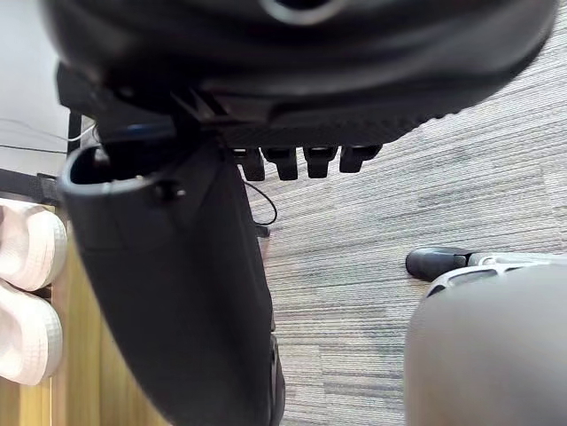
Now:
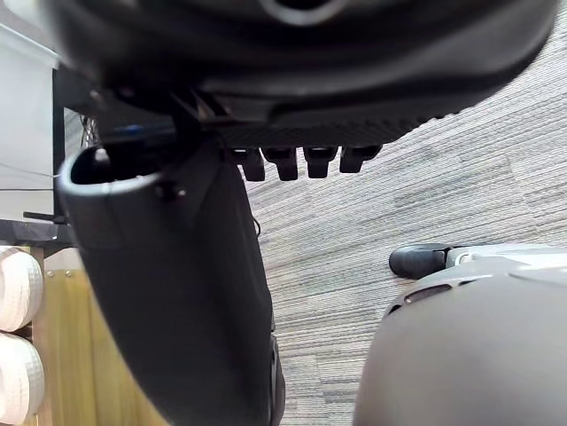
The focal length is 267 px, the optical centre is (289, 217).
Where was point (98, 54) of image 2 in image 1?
on the gripper
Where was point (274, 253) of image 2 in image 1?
[287, 240]
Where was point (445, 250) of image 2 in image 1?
[466, 255]
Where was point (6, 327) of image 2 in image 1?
[27, 285]
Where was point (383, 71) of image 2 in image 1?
on the gripper
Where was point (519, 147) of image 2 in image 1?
[555, 159]
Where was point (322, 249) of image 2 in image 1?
[337, 242]
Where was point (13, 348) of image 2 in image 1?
[34, 307]
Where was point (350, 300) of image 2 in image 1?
[360, 295]
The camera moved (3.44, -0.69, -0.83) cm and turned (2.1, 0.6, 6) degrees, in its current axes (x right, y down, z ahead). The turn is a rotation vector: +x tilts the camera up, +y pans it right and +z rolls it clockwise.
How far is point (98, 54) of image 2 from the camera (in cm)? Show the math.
In image 1: it moves with the camera, so can't triangulate
Estimated depth ≈ 4.3 cm
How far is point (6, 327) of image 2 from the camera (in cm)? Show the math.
In image 1: (27, 285)
Lens distortion: too large to triangulate
Estimated depth ≈ 27.0 cm
